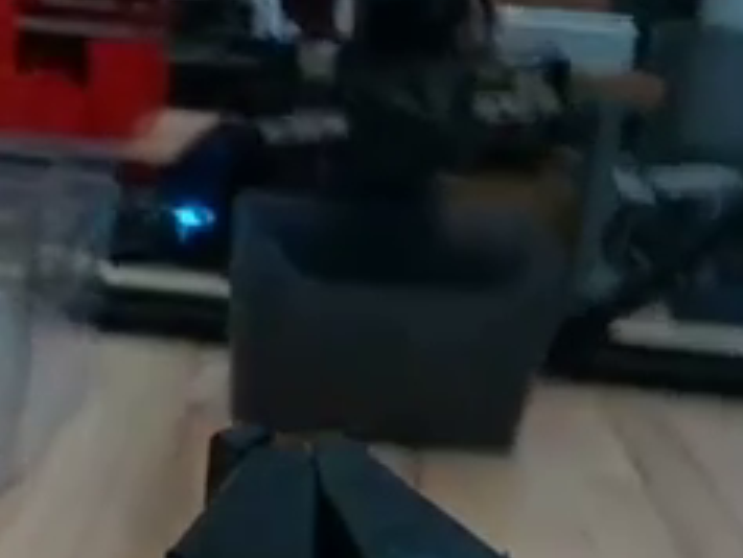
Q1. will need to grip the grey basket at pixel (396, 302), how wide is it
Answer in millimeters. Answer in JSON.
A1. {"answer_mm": 181}

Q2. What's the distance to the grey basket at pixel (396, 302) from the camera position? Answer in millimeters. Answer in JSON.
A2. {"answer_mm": 578}

